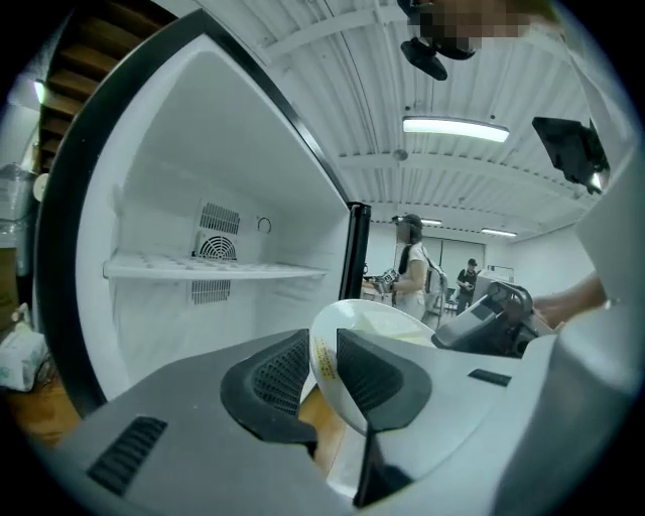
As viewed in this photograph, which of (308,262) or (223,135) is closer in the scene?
(223,135)

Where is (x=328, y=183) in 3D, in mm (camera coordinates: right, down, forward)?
(11, -143, 287)

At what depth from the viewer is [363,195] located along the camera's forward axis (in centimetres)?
470.6

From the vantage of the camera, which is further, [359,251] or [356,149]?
[356,149]

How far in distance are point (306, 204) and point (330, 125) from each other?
274.6 cm

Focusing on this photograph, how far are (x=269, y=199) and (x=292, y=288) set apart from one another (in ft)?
0.78

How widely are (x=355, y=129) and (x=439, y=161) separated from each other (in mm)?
1832

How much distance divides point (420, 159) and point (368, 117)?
1.43 m

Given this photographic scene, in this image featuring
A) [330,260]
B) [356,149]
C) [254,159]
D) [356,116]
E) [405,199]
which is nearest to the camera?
[254,159]

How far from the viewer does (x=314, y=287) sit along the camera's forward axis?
15.10 inches

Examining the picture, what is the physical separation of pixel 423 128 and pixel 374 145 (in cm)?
116.2

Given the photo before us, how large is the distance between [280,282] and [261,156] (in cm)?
30.6

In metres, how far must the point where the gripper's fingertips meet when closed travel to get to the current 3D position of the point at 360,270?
0.30

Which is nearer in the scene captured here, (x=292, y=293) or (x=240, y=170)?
(x=240, y=170)

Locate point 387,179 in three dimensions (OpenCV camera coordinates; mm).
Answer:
(1704, -1979, 3567)

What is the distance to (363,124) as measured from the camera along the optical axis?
2.00 m

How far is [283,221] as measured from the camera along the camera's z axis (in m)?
0.43

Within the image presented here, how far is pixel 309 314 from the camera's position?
0.38 meters

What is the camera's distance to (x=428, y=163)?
247.4 centimetres

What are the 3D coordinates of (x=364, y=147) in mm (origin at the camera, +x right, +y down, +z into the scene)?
(826, -2125, 2575)

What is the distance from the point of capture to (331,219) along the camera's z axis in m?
0.39

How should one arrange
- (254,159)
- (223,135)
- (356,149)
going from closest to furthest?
1. (223,135)
2. (254,159)
3. (356,149)

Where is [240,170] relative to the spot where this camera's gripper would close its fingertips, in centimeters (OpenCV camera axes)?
(-15.6, -20.7, 12.6)

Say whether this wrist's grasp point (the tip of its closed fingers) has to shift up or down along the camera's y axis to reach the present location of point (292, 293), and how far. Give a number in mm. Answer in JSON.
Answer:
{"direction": "down", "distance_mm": 50}

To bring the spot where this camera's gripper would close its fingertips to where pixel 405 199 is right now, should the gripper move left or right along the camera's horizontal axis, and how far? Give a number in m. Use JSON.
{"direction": "right", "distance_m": 2.679}

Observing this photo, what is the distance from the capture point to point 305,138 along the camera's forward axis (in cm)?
19.5

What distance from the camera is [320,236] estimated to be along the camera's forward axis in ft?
1.29
